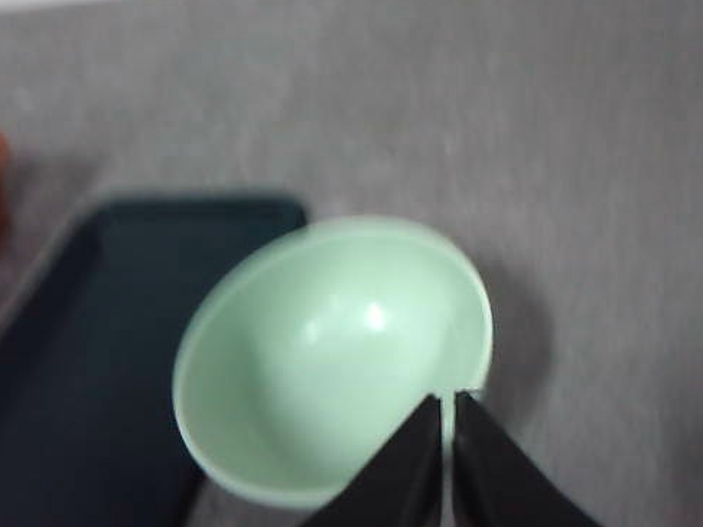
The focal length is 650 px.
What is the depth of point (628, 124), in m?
0.41
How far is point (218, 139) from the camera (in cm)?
47.7
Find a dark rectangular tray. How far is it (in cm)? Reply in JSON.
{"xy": [84, 475], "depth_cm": 31.4}
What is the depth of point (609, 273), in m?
0.34
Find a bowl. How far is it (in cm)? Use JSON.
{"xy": [357, 316], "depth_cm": 34.3}
